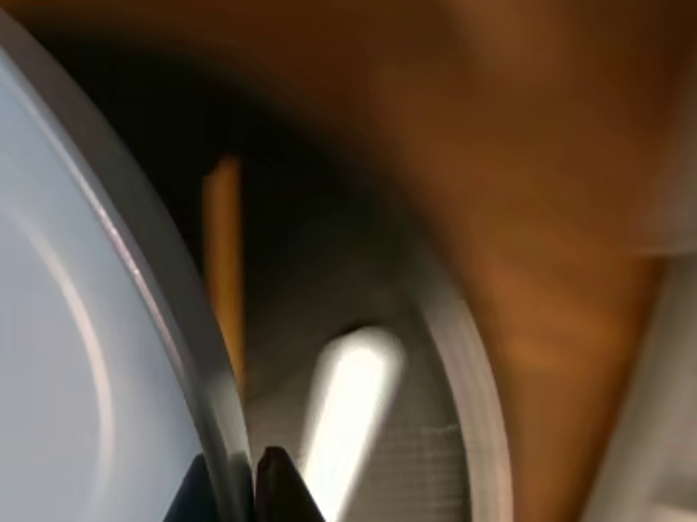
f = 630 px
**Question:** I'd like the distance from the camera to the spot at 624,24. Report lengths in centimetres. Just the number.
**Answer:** 25.5

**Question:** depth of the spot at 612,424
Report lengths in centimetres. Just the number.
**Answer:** 25.1

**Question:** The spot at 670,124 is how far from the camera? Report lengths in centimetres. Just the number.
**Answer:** 25.6

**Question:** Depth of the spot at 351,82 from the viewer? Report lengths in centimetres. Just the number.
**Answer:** 24.5

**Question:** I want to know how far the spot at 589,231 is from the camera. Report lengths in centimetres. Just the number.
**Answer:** 25.3

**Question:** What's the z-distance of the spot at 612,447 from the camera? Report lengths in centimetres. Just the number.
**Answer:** 24.9

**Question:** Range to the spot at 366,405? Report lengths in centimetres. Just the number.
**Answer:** 23.6

